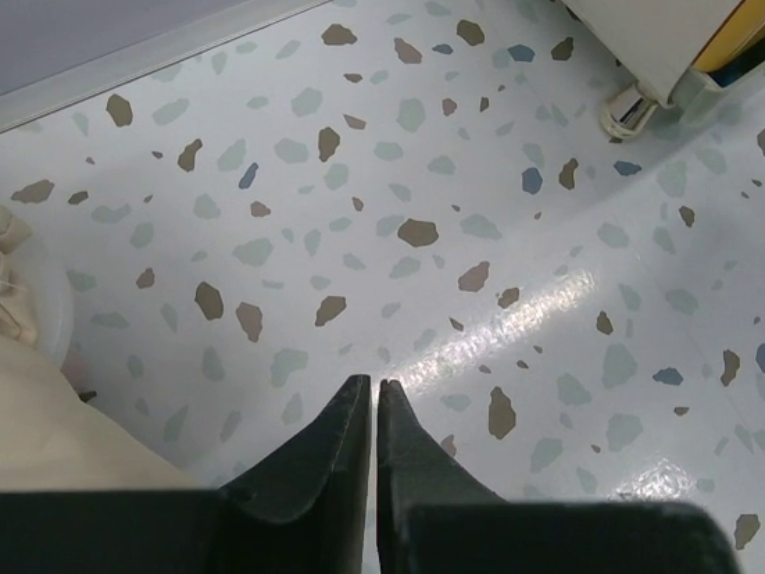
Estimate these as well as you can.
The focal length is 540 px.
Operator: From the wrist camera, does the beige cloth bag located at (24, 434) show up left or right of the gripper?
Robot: Left.
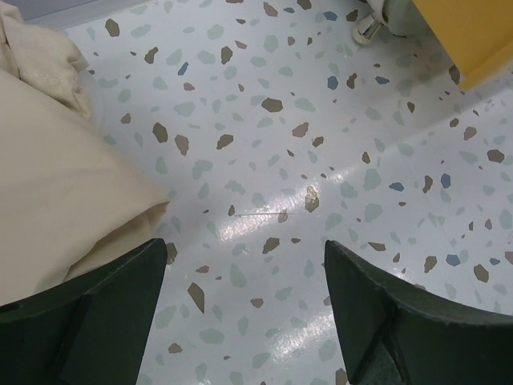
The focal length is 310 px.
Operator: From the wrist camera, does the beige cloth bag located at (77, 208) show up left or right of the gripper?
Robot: Left.
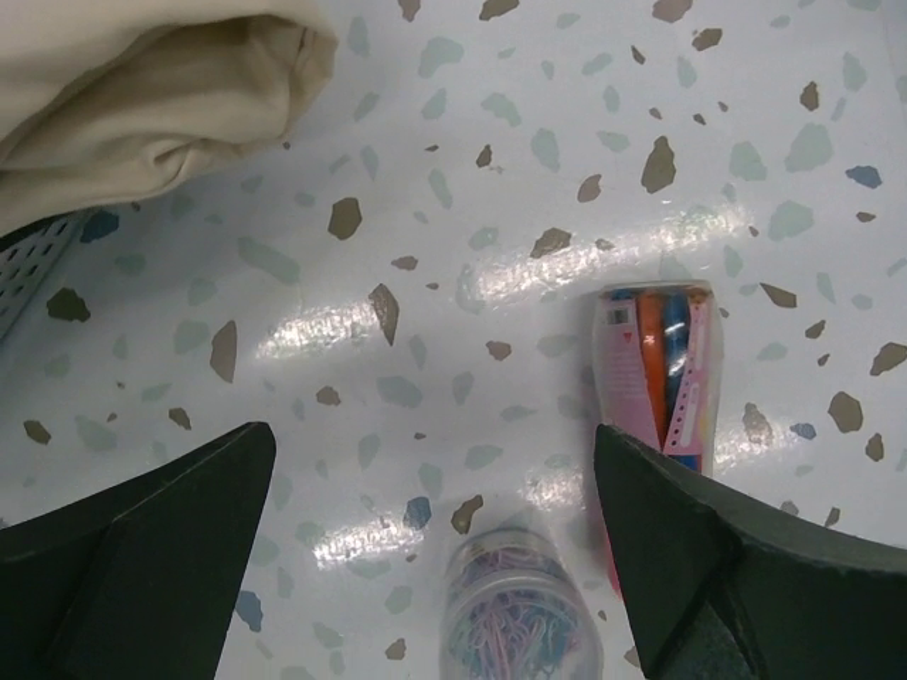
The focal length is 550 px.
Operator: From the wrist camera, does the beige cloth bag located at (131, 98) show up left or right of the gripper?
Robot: Left.
